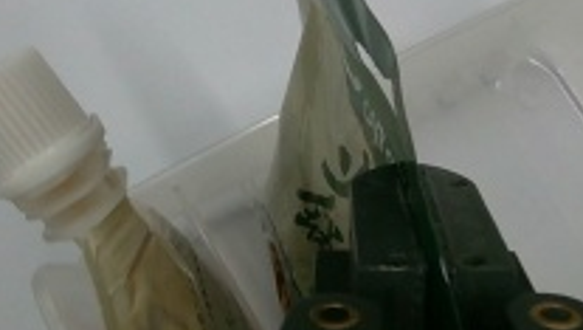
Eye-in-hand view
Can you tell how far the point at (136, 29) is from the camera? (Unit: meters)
0.280
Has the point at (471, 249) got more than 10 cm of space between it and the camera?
no
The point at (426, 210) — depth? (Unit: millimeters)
89
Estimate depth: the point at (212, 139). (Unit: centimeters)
26.7
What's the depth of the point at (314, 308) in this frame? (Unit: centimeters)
7.1
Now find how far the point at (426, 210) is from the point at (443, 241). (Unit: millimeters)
7
